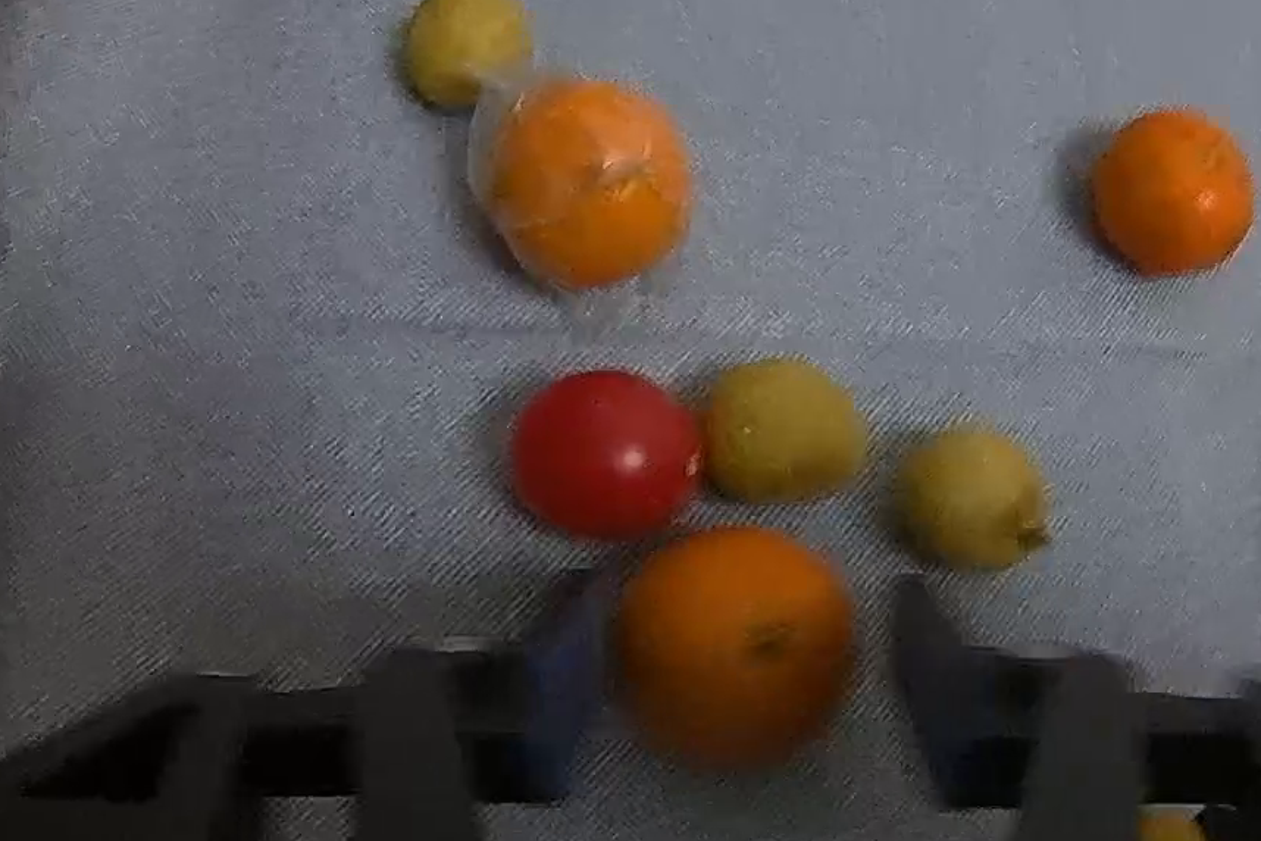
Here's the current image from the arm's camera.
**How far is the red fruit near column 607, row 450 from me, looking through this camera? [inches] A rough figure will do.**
7

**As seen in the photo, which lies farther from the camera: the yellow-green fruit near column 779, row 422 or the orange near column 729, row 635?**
yellow-green fruit

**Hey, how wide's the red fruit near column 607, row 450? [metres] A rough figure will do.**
0.03

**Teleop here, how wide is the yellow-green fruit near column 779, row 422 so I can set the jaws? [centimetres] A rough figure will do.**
3

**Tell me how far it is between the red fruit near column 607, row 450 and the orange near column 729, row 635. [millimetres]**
43

